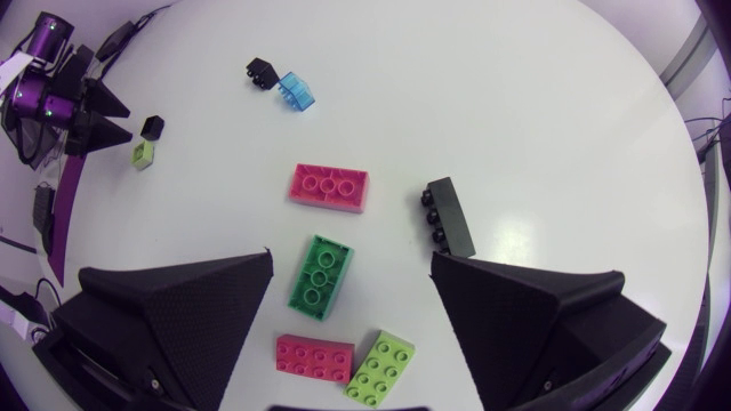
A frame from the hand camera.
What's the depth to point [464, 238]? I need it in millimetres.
176 mm.
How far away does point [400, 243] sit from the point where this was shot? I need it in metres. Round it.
0.21 m.
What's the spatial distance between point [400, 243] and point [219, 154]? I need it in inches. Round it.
9 in.
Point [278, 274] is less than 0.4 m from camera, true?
Yep.
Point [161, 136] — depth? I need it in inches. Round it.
12 in.
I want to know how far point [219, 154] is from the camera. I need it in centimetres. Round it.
27 cm.
